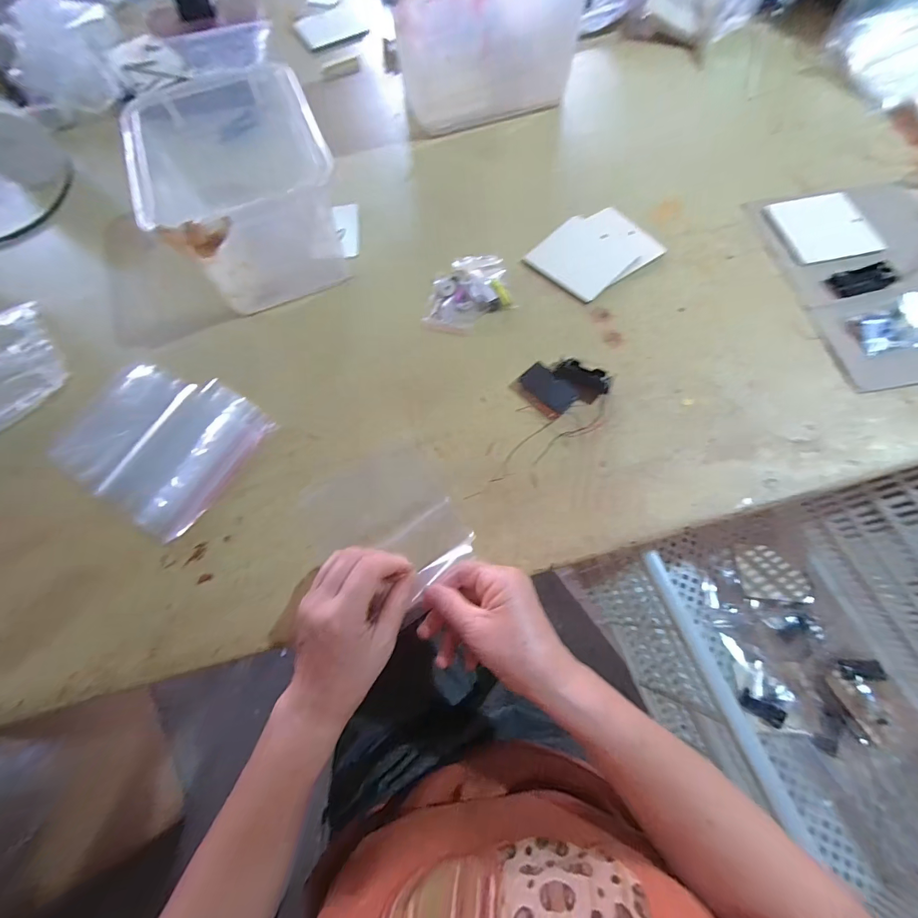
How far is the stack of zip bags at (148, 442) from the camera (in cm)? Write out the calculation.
Endpoints: (215, 380), (113, 507)
Actual span ≈ 16.6 cm
Apparent span = √((215 − 113)² + (507 − 380)²) = 163 px
Focal length ≈ 400 px
Depth = focal length × actual span / apparent span = 400 × 16.6 / 163 = 40.7 cm
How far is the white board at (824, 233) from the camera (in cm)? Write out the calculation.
Endpoints: (763, 209), (885, 248)
Actual span ≈ 15.4 cm
Apparent span = √((885 − 763)² + (248 − 209)²) = 128 px
Depth = focal length × actual span / apparent span = 400 × 15.4 / 128 = 48.1 cm
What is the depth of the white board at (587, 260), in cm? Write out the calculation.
Endpoints: (551, 233), (618, 279)
Actual span ≈ 9.7 cm
Apparent span = √((618 − 551)² + (279 − 233)²) = 81 px
Depth = focal length × actual span / apparent span = 400 × 9.7 / 81 = 47.9 cm
